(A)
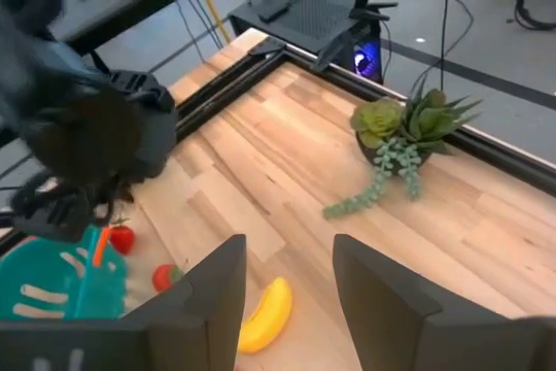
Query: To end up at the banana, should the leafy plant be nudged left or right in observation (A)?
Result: left
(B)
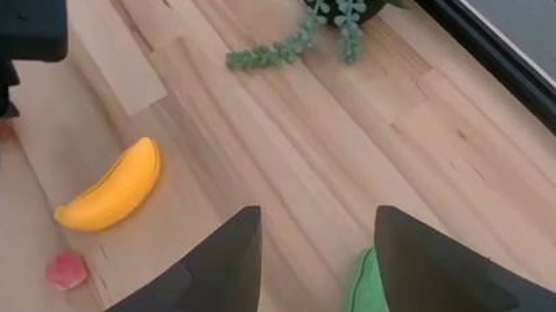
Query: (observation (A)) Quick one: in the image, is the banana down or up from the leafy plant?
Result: down
